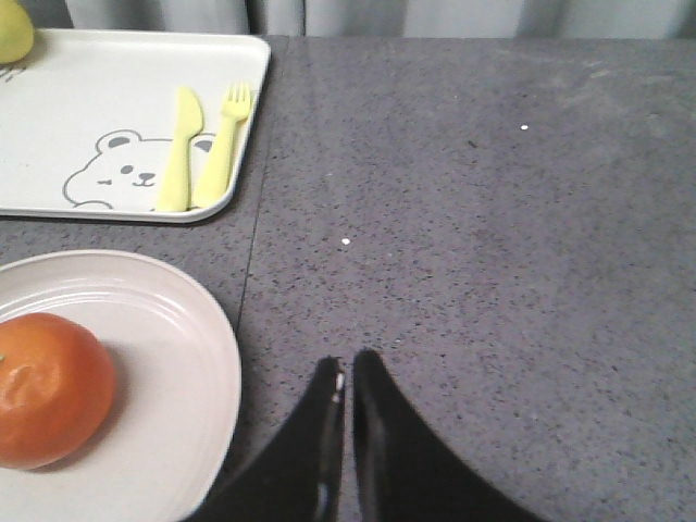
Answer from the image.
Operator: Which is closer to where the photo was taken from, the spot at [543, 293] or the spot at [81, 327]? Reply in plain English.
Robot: the spot at [81, 327]
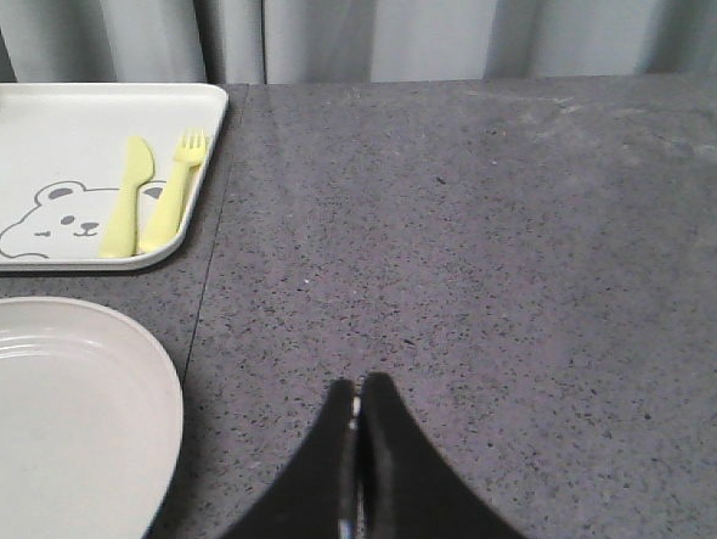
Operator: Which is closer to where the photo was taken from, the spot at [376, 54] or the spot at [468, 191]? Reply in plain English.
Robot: the spot at [468, 191]
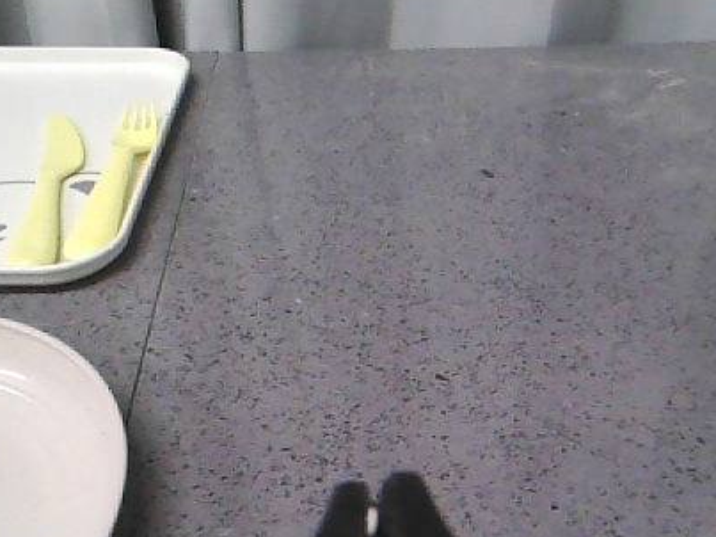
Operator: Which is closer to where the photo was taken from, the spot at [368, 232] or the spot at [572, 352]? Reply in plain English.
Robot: the spot at [572, 352]
